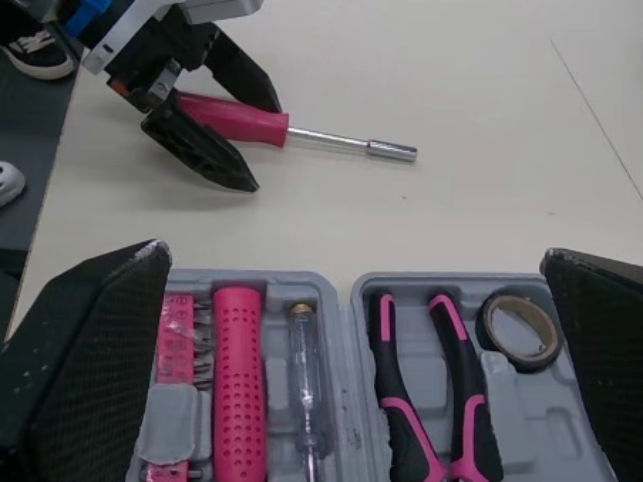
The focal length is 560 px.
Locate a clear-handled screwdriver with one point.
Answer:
[306, 405]

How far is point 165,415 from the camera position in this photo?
0.23 m

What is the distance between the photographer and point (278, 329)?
275mm

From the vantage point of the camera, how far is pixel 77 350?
0.06 meters

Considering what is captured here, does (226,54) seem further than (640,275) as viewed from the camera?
Yes

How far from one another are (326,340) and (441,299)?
6.6 cm

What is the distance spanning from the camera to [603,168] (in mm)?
405

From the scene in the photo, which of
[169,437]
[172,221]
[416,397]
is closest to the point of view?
[169,437]

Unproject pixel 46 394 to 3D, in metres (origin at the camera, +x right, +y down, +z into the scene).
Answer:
(-0.029, 0.016, 0.059)

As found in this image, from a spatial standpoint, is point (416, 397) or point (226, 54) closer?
point (416, 397)

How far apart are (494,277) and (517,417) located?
7.2 centimetres

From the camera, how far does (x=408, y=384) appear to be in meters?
0.27

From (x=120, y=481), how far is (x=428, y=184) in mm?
311

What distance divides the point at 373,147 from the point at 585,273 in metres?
0.28

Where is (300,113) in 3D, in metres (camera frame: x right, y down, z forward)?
(-0.015, -0.089, 0.383)

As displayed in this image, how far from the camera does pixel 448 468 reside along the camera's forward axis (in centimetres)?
24.7

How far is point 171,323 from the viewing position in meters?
0.26

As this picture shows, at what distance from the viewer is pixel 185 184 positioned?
1.095 feet
